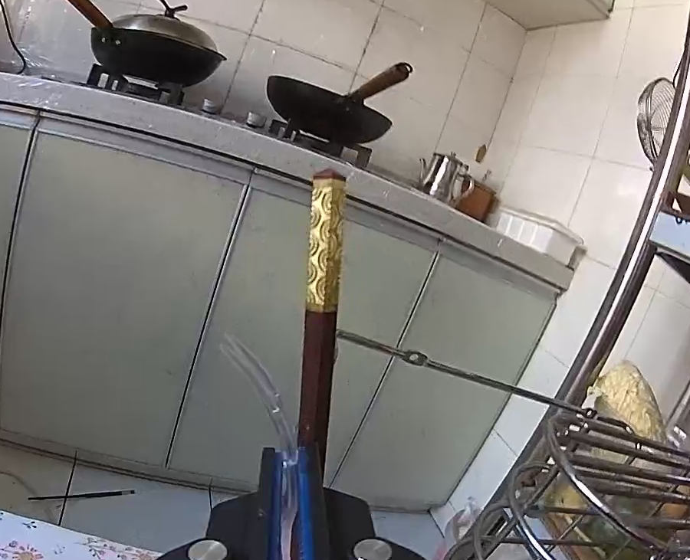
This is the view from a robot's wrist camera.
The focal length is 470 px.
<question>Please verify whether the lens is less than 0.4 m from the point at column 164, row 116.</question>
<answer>no</answer>
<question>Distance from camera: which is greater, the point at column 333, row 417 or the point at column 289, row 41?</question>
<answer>The point at column 289, row 41 is farther.</answer>
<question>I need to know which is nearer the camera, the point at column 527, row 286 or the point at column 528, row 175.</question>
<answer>I'd say the point at column 527, row 286.</answer>
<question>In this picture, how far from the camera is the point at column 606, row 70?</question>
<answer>Maybe 1.063 m.</answer>
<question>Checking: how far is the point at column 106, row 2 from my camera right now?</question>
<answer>1.036 m.</answer>
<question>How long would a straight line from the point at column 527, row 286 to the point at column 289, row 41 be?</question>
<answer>roughly 0.920 m</answer>
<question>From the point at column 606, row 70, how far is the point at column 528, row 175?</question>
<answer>Estimated: 0.405 m.</answer>
